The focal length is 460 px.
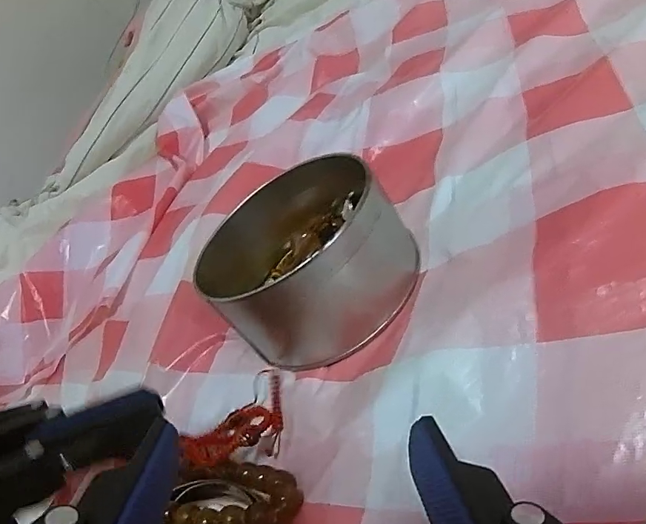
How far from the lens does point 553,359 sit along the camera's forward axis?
0.415 feet

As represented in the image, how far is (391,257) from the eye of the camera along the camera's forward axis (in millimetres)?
192

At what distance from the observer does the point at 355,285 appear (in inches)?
7.18

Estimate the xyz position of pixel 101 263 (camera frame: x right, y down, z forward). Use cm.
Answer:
(-23.9, -0.3, 45.2)

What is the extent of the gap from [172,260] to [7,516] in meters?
0.209

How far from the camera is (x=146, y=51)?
71.1 cm

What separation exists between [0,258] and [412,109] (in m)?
0.573

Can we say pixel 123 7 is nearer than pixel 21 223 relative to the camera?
No

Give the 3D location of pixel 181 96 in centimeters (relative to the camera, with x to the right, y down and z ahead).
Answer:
(-17.0, -20.8, 51.9)

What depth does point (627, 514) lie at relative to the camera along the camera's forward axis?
0.086 meters

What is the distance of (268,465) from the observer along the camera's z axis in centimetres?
17.3

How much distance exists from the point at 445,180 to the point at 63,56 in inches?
44.98

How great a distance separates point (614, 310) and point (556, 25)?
22.8 cm

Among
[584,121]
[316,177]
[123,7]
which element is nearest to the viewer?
[584,121]

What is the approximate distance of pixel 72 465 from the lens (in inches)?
5.16

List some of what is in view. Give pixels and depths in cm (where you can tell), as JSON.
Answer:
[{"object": "red cord", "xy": [239, 429]}, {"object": "striped blanket", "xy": [173, 35], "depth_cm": 71.5}]

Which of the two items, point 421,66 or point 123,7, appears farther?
point 123,7

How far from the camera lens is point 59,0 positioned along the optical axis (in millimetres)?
953
